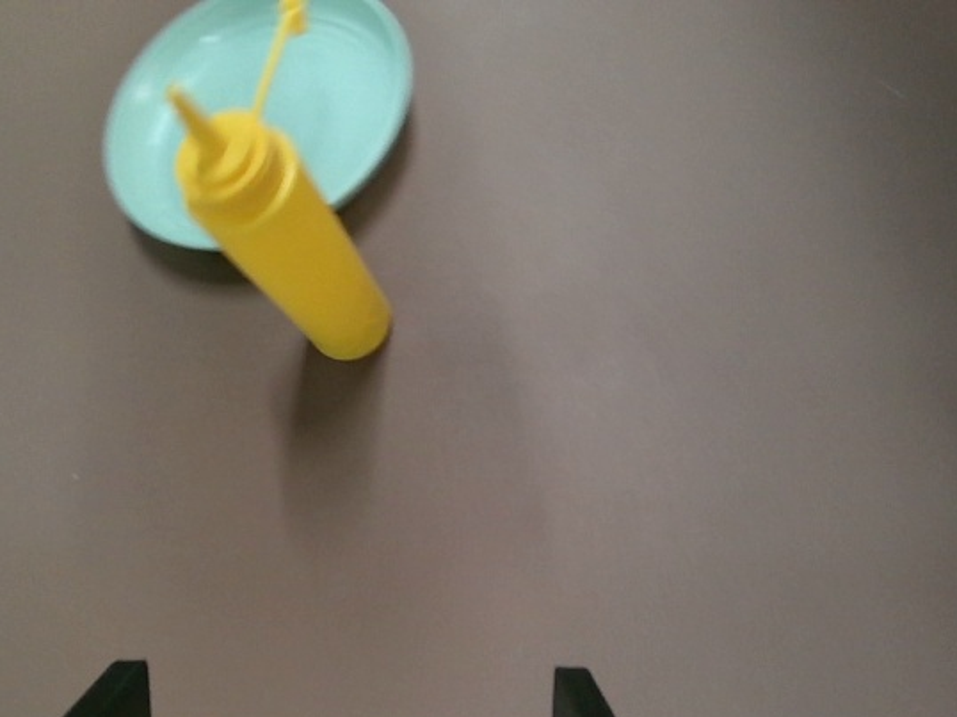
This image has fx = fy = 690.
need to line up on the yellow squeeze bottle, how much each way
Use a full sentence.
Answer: Pointing the fingers straight at the yellow squeeze bottle calls for a shift of 4.2 centimeters left and 13.4 centimeters up.
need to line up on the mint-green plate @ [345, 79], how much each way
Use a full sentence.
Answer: Pointing the fingers straight at the mint-green plate calls for a shift of 2.2 centimeters left and 24.6 centimeters up.
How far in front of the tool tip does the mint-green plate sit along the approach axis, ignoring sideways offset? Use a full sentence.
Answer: Along where the gripper points, the separation between its tips and the mint-green plate is 29.2 centimeters.
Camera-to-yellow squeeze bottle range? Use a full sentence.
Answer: The distance between the lens and the yellow squeeze bottle is 24.2 centimeters.
